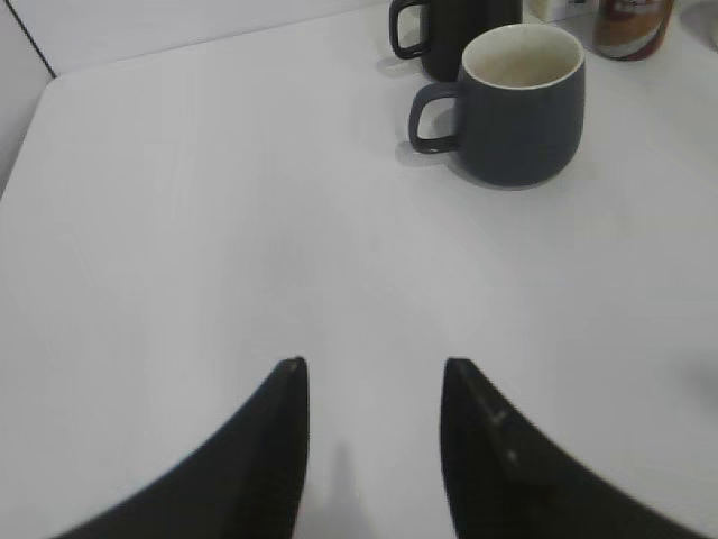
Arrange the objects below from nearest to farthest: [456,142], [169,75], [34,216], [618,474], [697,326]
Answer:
[618,474] → [697,326] → [456,142] → [34,216] → [169,75]

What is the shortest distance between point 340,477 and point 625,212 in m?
0.25

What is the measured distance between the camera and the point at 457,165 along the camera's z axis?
1.389 ft

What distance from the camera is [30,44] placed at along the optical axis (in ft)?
1.90

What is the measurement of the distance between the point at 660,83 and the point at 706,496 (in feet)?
1.09

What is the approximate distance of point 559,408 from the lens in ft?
0.95

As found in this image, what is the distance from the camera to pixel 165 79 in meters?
0.57

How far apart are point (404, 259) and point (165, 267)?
0.17 meters

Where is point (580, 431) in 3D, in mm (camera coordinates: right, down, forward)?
(111, 91, 279)

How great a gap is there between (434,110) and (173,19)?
314 millimetres

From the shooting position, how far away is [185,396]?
32.4cm

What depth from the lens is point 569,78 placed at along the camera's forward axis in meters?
0.34

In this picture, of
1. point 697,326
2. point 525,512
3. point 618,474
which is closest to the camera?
point 525,512

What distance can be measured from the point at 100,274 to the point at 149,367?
9.8cm

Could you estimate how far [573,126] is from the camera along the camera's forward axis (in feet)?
1.22

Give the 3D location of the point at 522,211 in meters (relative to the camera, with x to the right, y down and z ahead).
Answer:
(0.113, -0.027, 0.382)

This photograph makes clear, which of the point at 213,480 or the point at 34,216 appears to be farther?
the point at 34,216

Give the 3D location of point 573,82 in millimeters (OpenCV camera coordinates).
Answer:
(134, -105, 348)

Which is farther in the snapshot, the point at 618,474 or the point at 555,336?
the point at 555,336

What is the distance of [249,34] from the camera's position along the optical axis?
0.61 meters

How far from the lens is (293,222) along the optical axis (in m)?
0.41

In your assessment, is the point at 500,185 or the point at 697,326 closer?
the point at 697,326

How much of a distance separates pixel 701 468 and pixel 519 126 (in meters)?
0.22
